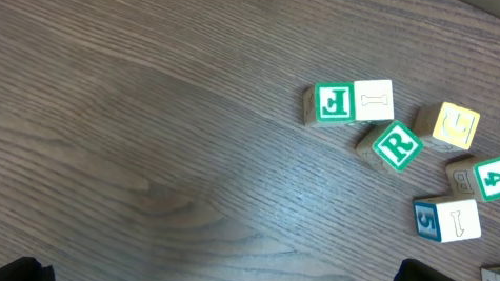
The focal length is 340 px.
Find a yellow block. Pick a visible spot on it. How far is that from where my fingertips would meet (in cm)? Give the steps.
Where the fingertips would meet: at (206, 278), depth ≈ 9.5 cm
Yellow block: at (455, 125), depth ≈ 25.5 cm
Forward = object depth - fingertip depth = 25.5 - 9.5 = 16.0 cm
Right of the fingertips ≈ 18.5 cm
Down from the fingertips ≈ -5.7 cm
Distance = √(forward² + right² + down²) = √(16.0² + 18.5² + (-5.7)²) = 25.1 cm
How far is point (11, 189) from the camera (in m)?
0.282
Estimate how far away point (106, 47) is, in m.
0.289
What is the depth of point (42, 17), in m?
0.290
